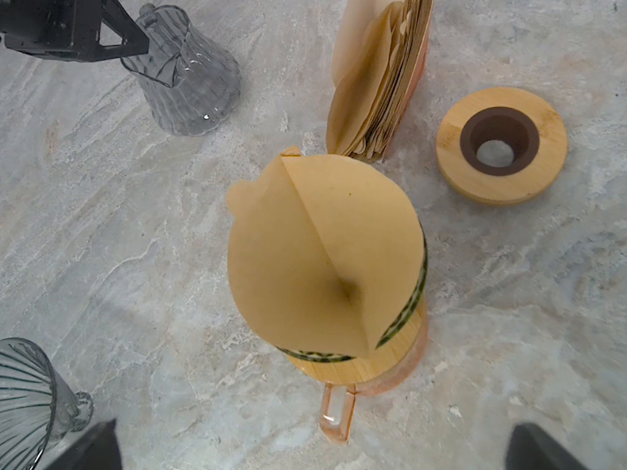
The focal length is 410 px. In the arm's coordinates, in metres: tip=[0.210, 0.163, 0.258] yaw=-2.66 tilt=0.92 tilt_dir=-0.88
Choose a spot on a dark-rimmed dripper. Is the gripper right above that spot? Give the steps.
Dark-rimmed dripper: pixel (421, 282)
Spot straight below the gripper: (399, 419)
Offset right in the picture ≈ 0.028 m
Offset up in the picture ≈ 0.055 m
Picture right, in the arm's axes = (cos(yaw), sin(yaw)) = (cos(-2.66), sin(-2.66)) = (-0.886, -0.463)
Picture up, in the arm's axes = (-sin(yaw), cos(yaw)) = (0.463, -0.886)
Move = offset right × picture right + offset up × picture up = 0.028 × (-0.886, -0.463) + 0.055 × (0.463, -0.886) = (0.001, -0.062) m
New position = tip + move = (0.210, 0.163) + (0.001, -0.062) = (0.211, 0.101) m
Distance to move = √(0.001² + (-0.062)²) = 0.062 m
Lined up (within 0.02 m)? 0.062 ≥ 0.02, so no
